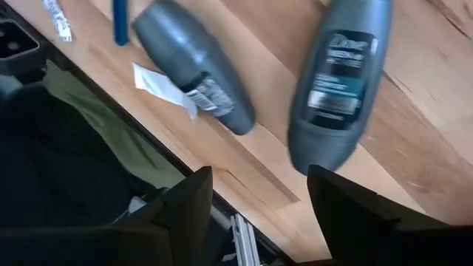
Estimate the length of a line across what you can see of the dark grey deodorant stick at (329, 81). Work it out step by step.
Physical size ≈ 4.1 cm
Endpoints: (302, 73), (375, 95)
Apparent size = √((375 − 302)² + (95 − 73)²) = 76 px
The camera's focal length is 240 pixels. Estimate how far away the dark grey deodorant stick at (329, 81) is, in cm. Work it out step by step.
Depth = focal length × physical size ÷ apparent size = 240 × 4.1 ÷ 76 = 12.9 cm
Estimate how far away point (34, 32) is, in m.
0.27
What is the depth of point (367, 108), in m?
0.13
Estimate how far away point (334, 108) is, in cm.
12.9
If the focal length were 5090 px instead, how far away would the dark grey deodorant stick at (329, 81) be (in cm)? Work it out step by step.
Depth = focal length × physical size ÷ apparent size = 5090 × 4.1 ÷ 76 = 274.6 cm
